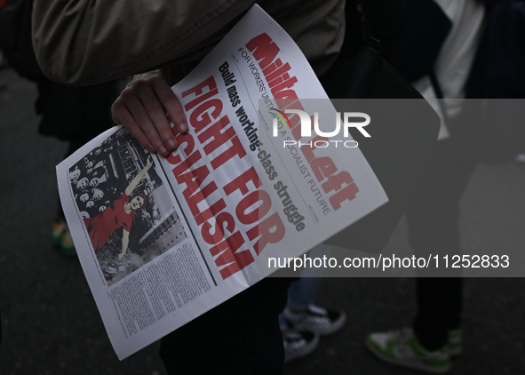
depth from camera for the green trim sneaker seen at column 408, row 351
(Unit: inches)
89.0 in

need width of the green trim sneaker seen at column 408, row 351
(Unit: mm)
118 mm

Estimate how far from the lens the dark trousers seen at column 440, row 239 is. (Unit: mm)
2101 mm

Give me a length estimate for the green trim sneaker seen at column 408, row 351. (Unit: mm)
284 mm

